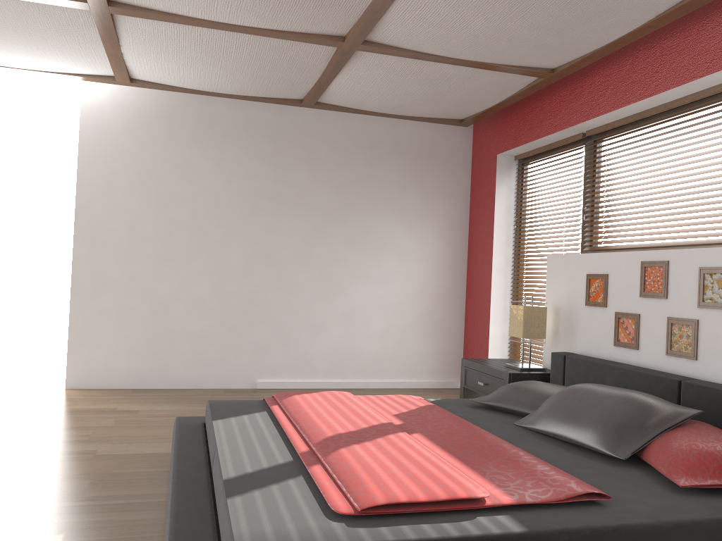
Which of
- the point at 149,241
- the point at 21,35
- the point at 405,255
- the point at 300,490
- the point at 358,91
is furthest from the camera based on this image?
the point at 405,255

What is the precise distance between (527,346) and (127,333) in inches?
128

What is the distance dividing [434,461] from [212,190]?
369cm

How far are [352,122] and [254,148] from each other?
0.91 m

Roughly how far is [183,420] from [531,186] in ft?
11.3

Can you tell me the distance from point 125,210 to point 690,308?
4087 millimetres

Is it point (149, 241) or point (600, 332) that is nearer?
point (600, 332)

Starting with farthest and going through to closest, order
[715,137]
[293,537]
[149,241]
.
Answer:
[149,241]
[715,137]
[293,537]

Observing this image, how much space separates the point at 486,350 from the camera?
5396 mm

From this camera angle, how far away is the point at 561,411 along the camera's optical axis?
9.02 ft

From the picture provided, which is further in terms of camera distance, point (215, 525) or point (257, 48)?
point (257, 48)

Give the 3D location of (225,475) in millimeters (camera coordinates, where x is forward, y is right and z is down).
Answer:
(2036, -442, 667)

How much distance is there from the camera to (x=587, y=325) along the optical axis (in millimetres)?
3909

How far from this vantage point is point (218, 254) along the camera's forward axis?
5244mm

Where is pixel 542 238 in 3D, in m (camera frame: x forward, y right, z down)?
(4.96, 1.44, -0.25)

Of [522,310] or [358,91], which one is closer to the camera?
[522,310]

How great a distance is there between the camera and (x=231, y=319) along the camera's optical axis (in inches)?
208

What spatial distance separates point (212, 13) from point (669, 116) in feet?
8.92

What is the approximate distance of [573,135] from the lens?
4.59m

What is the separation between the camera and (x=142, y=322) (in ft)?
16.7

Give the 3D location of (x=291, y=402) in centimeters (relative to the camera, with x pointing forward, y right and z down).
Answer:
(302, -34, 64)

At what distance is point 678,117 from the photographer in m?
3.64

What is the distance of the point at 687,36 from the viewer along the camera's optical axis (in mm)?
3367
